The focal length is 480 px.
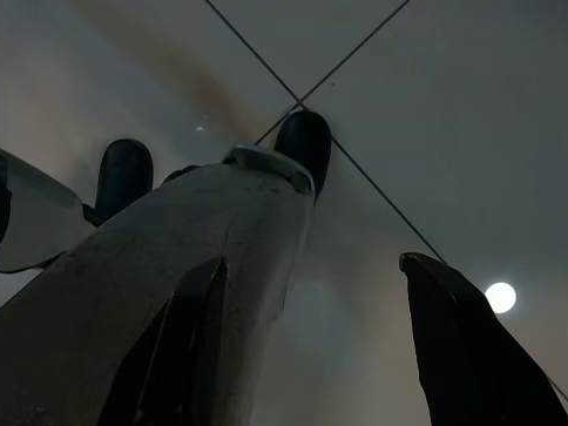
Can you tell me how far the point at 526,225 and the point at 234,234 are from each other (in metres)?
0.527

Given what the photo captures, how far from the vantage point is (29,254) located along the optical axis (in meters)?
0.378

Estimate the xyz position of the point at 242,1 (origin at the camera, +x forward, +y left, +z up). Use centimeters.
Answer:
(58.0, 5.2, 26.1)

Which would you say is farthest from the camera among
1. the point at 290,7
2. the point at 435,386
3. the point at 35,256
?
the point at 290,7

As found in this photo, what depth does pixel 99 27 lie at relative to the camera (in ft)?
1.938

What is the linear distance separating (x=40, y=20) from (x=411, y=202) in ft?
1.716

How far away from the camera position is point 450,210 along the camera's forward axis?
1.969ft

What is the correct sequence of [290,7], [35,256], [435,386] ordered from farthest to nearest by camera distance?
[290,7] → [35,256] → [435,386]

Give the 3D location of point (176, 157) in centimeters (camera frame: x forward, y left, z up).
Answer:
(61.1, 13.9, 7.1)

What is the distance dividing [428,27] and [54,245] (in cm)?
47.9

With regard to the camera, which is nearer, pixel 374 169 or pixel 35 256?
pixel 35 256

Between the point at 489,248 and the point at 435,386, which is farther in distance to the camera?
the point at 489,248

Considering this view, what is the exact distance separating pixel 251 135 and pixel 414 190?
0.217 metres

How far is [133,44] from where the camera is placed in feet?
1.943

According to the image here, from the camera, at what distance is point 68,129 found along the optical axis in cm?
61.3

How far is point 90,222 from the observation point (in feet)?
1.556

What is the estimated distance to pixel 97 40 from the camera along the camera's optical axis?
59.3 cm

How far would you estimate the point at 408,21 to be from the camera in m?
0.572

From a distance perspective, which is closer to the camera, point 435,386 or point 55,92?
point 435,386

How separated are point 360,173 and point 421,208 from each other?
0.290ft

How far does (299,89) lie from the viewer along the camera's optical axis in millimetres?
592

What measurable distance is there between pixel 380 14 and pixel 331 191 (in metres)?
0.224

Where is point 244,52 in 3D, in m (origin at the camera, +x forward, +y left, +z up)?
(0.589, 0.049, 0.201)
